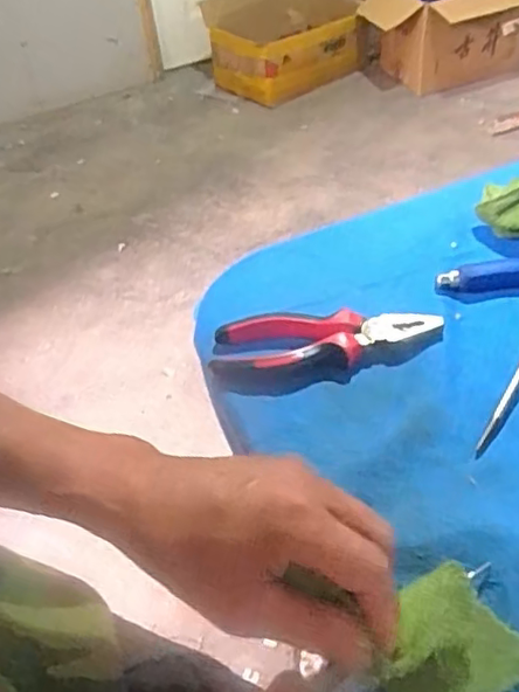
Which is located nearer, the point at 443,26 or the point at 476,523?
the point at 476,523

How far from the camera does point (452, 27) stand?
6.262 feet

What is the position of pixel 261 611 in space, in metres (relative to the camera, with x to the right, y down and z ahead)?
(0.000, 0.118, 0.312)

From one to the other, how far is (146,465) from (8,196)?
67.88 inches

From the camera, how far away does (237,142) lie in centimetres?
198.8

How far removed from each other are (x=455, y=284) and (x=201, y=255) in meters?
1.168

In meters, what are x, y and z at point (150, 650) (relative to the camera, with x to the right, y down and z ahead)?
(-0.067, 0.184, 0.424)

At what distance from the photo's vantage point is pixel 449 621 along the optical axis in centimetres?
33.3

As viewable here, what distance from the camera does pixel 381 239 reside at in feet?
1.898

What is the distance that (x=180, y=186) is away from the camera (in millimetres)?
1891

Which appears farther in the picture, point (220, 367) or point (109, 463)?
point (220, 367)

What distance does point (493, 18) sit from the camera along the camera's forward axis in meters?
1.891

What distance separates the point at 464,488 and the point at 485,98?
1.851 metres

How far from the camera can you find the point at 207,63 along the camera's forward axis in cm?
227.9

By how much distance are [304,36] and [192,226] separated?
2.706ft

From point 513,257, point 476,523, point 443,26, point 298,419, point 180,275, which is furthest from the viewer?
point 443,26

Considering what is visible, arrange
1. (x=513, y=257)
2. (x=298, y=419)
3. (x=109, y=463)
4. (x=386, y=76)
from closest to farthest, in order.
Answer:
(x=109, y=463), (x=298, y=419), (x=513, y=257), (x=386, y=76)

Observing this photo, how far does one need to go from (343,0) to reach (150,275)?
4.162ft

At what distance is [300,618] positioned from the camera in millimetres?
314

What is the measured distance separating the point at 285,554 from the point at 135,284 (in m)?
1.286

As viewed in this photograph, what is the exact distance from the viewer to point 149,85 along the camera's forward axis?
7.189ft

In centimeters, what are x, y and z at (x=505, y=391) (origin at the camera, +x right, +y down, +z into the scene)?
(16.0, 2.8, 45.3)
